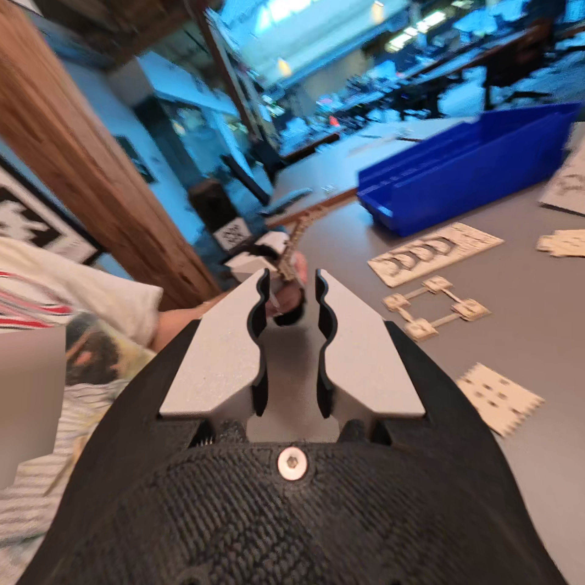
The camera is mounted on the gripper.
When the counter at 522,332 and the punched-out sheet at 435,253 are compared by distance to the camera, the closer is the counter.
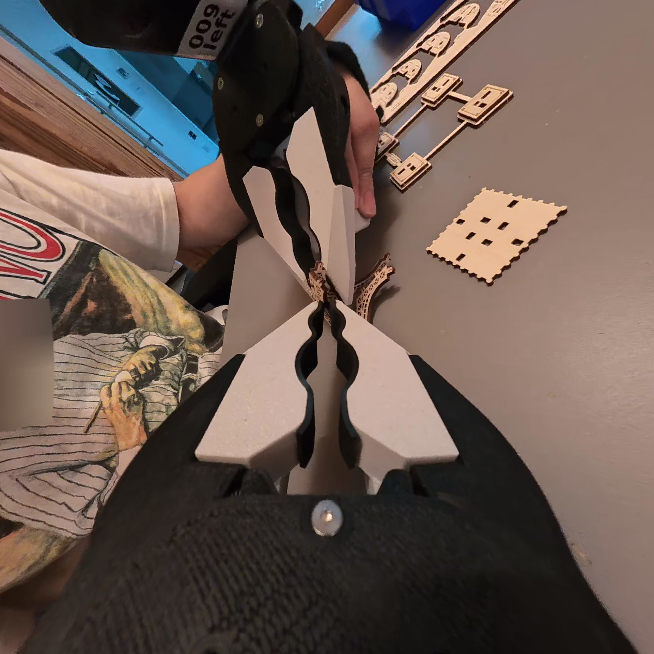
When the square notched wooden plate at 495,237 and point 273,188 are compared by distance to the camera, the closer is the square notched wooden plate at 495,237.
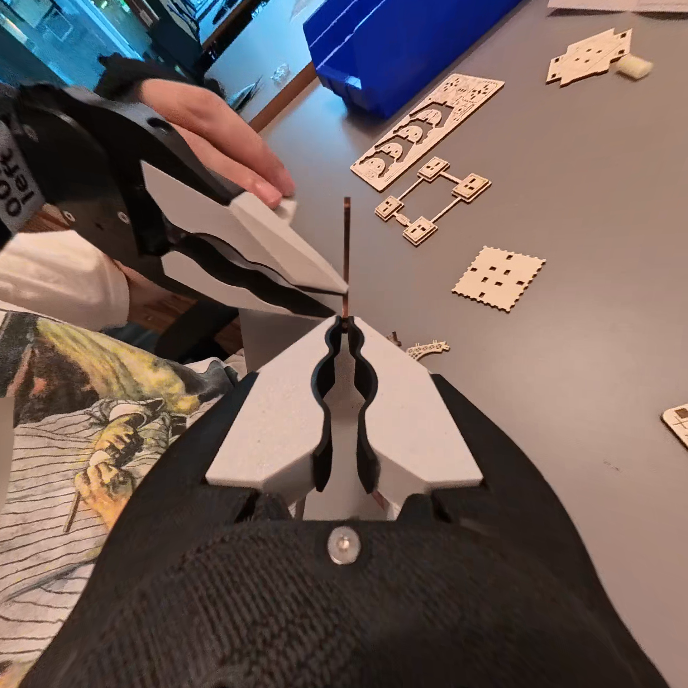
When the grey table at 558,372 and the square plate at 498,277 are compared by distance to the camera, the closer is the grey table.
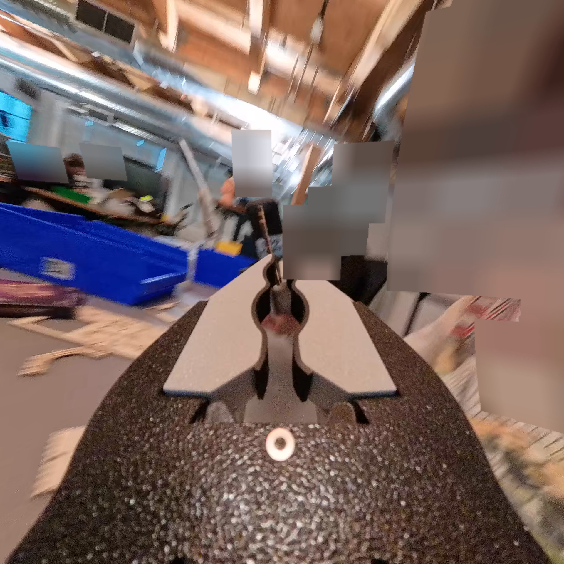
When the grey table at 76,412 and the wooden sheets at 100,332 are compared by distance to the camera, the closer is the grey table.
